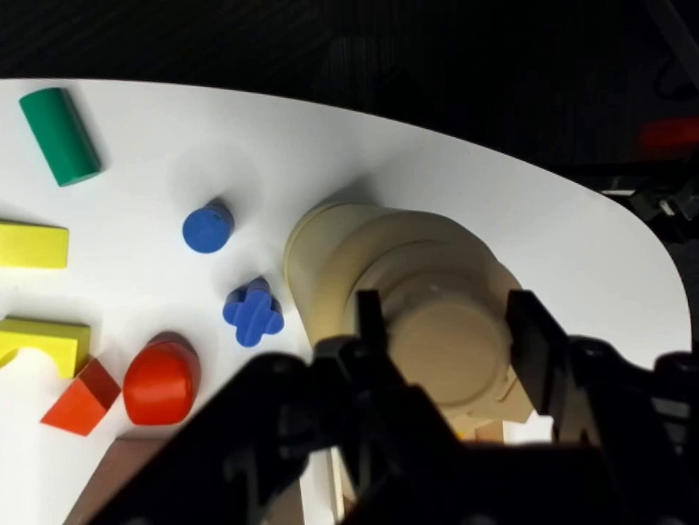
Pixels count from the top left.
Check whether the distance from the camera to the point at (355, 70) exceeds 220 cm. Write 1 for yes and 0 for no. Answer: 0
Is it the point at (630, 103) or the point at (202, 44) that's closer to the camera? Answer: point at (202, 44)
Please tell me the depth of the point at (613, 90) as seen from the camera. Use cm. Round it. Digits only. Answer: 127
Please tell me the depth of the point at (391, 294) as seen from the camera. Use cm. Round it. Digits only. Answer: 17
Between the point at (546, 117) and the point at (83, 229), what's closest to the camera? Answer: point at (83, 229)
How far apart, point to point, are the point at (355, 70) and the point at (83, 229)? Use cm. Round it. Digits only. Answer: 90
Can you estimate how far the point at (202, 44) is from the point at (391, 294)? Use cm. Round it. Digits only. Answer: 110
